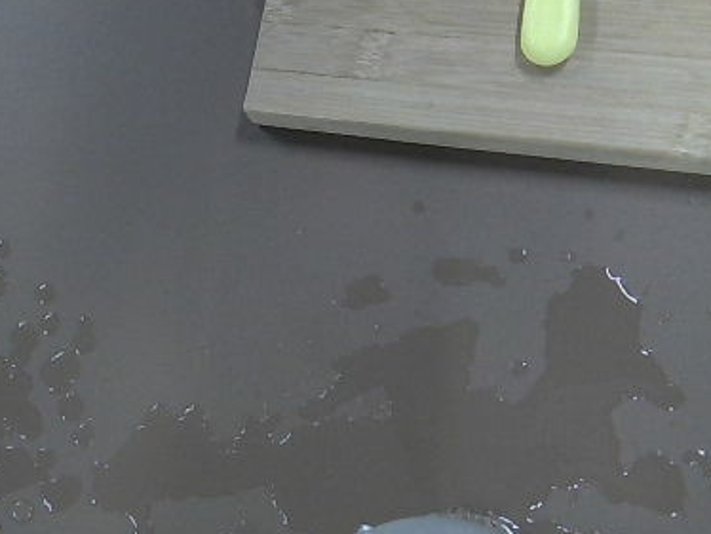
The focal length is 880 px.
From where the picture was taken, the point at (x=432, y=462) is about 14.3 in away.
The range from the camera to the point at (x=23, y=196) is 16.6 in.
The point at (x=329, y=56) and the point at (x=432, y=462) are 7.1 in apart.
